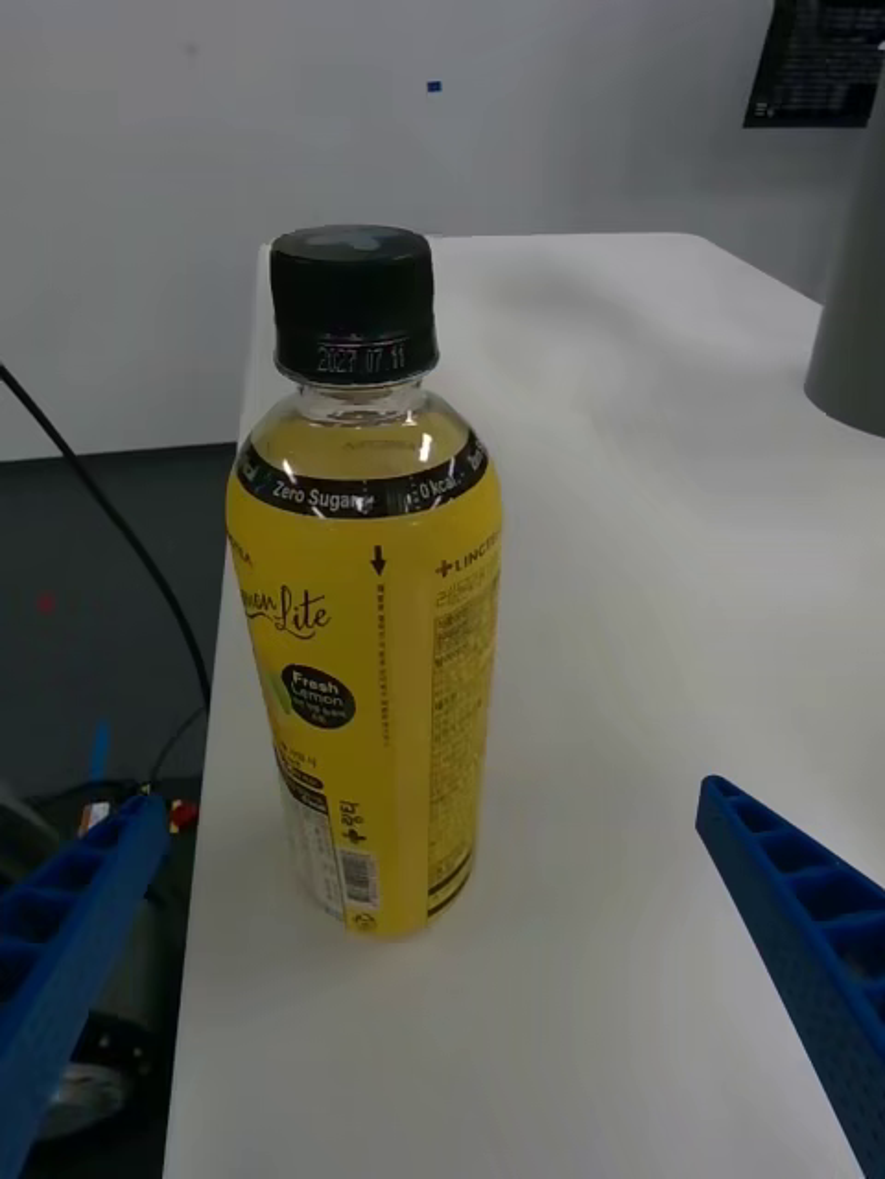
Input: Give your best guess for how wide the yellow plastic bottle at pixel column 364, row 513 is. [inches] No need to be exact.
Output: about 2 in
